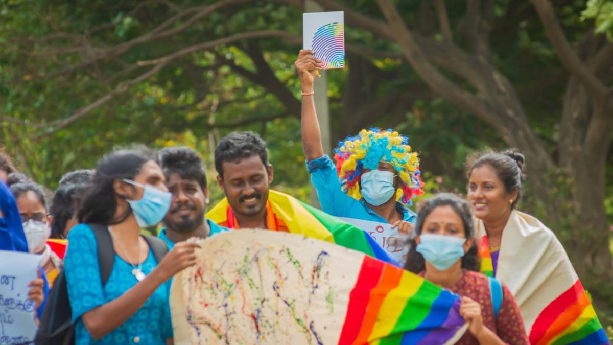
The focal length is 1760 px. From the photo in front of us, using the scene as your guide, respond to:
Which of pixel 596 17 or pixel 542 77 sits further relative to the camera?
pixel 542 77

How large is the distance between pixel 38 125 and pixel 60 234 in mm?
14926

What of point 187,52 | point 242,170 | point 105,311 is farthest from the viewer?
point 187,52

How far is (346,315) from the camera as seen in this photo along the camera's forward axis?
7.89 meters

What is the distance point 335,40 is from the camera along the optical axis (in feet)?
33.7

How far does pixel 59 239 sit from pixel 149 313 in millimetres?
3018

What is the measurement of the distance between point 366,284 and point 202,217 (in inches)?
34.2

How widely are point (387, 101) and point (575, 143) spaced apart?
537 cm

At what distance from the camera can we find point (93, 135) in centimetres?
2825

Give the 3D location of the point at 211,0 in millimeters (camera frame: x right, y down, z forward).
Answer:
(-1425, -2575, 26273)

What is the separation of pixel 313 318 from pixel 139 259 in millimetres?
909

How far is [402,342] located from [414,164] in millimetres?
3667

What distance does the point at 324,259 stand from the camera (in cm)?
798

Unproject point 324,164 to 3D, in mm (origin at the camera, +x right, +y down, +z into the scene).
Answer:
(107, -47, 10671)

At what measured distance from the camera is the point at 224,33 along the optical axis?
2629 cm

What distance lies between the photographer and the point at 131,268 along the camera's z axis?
7424 mm

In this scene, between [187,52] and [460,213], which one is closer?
[460,213]

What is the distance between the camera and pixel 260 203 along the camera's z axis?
8.97m

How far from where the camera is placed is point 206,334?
7972 mm

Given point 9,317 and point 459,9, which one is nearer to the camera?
point 9,317

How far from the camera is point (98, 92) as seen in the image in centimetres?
2738

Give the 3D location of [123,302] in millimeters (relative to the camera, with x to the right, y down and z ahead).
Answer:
(-733, 521, 7055)

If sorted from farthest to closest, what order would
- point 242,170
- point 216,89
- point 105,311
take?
point 216,89 → point 242,170 → point 105,311
